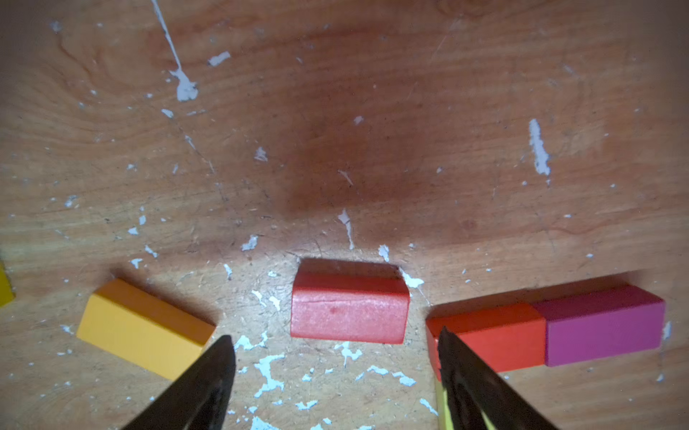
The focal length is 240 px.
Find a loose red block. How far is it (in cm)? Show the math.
Pixel: (348, 311)
Edges: (292, 301), (407, 311)
Size in the image = √((407 − 292)² + (311 − 301)²) = 115 px
Physical size ≈ 6.0 cm
Depth = focal length × physical size ÷ size in the image = 240 × 6.0 ÷ 115 = 12.5 cm
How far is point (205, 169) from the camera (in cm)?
12.3
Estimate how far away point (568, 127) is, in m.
0.12
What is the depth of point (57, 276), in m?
0.14
